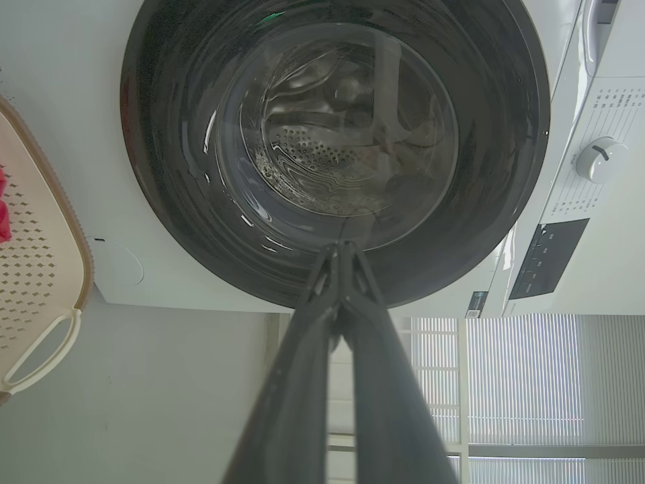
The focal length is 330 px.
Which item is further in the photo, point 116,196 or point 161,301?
point 161,301

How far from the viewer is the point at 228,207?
468 mm

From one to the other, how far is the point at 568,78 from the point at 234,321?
4.112 feet

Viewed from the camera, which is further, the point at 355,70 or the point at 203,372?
the point at 203,372

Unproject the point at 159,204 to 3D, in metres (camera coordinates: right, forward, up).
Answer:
(-0.218, 0.455, 0.050)

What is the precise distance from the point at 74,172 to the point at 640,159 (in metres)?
0.793

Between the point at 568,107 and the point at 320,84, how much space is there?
300 millimetres

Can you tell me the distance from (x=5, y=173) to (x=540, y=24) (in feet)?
2.065

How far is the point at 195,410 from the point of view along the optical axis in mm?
1068

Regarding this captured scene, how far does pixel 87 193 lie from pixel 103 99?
0.158m

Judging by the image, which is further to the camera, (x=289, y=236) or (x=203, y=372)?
(x=203, y=372)

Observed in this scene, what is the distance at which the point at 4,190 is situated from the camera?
41.9cm

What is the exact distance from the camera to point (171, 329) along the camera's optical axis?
3.066 feet

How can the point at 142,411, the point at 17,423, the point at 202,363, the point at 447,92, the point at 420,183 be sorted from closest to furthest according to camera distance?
1. the point at 447,92
2. the point at 420,183
3. the point at 17,423
4. the point at 142,411
5. the point at 202,363

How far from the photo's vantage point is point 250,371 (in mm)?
1462

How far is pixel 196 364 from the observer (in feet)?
3.498

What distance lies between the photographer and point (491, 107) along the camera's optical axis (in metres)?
0.345

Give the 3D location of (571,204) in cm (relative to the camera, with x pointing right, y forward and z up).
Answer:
(35.1, 43.4, 5.2)

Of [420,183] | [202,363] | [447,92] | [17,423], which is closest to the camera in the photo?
[447,92]

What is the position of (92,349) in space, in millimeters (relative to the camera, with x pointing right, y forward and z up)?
(-455, 680, -214)

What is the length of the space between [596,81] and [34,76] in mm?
680

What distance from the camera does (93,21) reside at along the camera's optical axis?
37.1 centimetres

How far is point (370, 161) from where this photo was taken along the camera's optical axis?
0.463 meters
